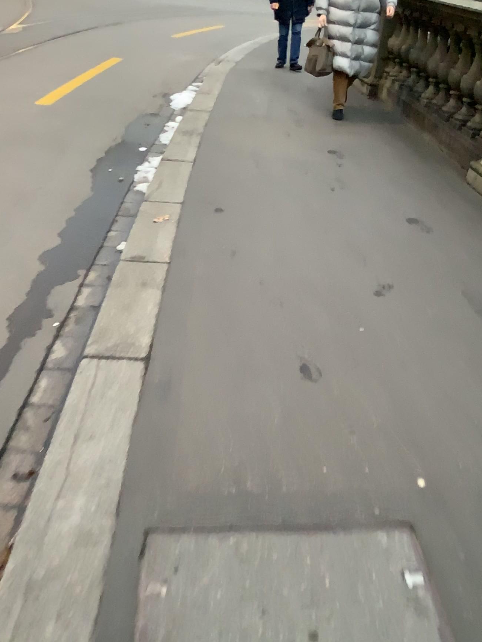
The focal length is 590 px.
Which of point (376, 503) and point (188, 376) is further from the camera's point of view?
point (188, 376)

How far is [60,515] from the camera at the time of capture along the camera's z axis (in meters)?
1.60

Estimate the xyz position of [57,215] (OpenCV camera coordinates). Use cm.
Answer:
(-109, -63, 347)

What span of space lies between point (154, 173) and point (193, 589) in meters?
3.10

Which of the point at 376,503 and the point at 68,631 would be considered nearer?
the point at 68,631

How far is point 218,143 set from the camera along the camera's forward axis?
4.61 m

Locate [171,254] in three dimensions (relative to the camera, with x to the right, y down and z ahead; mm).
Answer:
(-351, -337, 2951)

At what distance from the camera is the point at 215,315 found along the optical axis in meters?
2.46

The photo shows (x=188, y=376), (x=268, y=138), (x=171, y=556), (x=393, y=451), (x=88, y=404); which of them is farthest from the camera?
(x=268, y=138)

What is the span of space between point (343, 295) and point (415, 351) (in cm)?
47

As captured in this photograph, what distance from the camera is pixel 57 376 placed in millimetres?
2218

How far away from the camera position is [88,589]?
4.63 feet

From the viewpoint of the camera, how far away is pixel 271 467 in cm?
177

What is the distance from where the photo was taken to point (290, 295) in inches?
104

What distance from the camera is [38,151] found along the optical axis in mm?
4372

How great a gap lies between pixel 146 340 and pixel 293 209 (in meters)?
1.59

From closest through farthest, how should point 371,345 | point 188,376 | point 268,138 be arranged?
1. point 188,376
2. point 371,345
3. point 268,138

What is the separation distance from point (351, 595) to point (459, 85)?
13.6ft

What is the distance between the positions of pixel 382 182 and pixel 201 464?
288 centimetres

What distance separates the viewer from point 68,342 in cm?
240

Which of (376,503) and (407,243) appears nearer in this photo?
(376,503)

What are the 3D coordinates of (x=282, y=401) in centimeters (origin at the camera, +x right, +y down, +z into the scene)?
(14, 28, 202)

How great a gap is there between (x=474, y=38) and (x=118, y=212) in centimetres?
288
